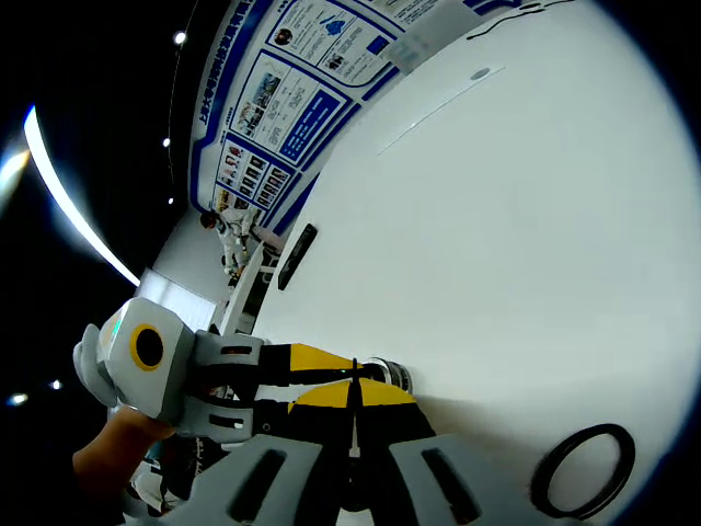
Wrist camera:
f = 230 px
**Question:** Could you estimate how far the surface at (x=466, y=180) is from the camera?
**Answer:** I'd say 17.2cm.

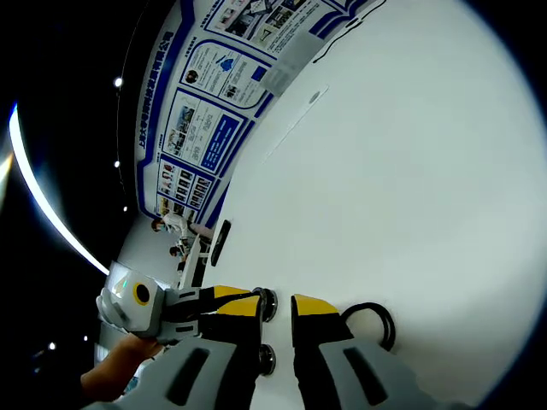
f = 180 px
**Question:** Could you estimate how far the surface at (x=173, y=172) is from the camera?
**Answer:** I'd say 274.0cm.

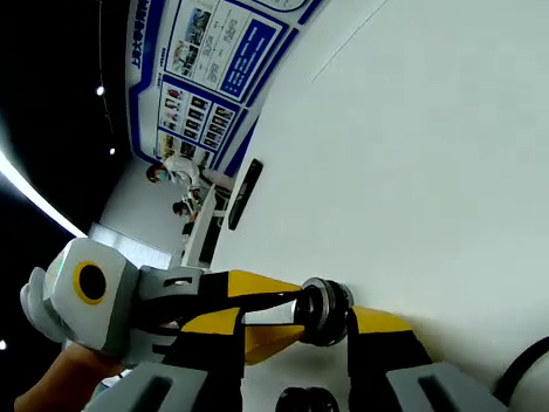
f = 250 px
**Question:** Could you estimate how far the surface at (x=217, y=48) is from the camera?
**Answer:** I'd say 207.2cm.

